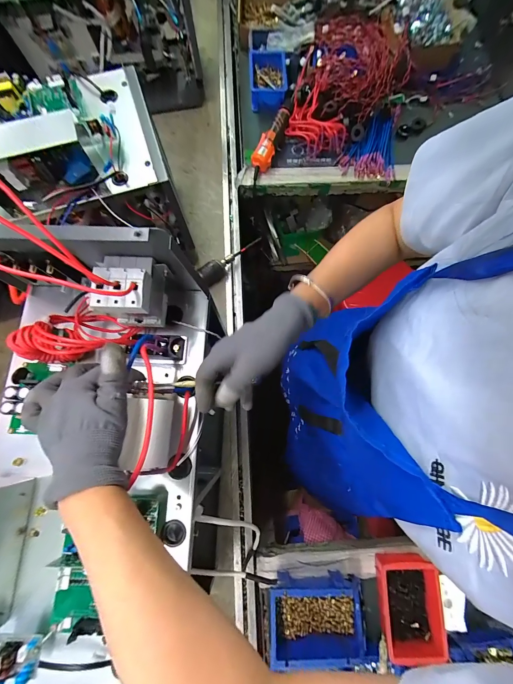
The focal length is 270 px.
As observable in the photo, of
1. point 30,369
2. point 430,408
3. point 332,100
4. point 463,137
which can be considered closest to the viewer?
point 430,408

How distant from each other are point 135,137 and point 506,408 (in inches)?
23.70

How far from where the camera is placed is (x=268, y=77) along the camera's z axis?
2.687ft

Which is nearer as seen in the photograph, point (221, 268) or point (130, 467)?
point (130, 467)

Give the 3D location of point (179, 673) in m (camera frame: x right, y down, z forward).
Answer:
(-0.045, 0.195, 0.151)

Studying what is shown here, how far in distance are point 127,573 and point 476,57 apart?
1.401 meters

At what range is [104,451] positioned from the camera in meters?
0.239

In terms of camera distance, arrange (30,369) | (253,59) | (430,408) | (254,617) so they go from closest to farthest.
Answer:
(430,408) < (30,369) < (254,617) < (253,59)

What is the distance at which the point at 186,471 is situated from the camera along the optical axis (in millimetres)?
333

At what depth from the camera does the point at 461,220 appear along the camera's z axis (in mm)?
224

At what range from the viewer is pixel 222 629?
17.8cm

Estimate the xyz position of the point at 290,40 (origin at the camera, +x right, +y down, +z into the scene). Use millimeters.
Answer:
(99, -842, 811)

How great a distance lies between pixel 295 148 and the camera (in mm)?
769

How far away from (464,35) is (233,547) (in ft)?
5.019

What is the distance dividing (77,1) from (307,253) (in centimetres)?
84.5

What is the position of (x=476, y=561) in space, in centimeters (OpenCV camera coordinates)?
(13.7, 13.7, 15.7)

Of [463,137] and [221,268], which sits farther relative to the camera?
[221,268]

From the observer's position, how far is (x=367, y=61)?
0.732 metres

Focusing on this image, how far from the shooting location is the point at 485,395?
0.159 meters

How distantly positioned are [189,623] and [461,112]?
4.037 feet

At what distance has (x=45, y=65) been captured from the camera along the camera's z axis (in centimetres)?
74.4

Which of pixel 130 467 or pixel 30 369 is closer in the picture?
pixel 130 467

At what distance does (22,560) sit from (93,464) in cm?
23.5
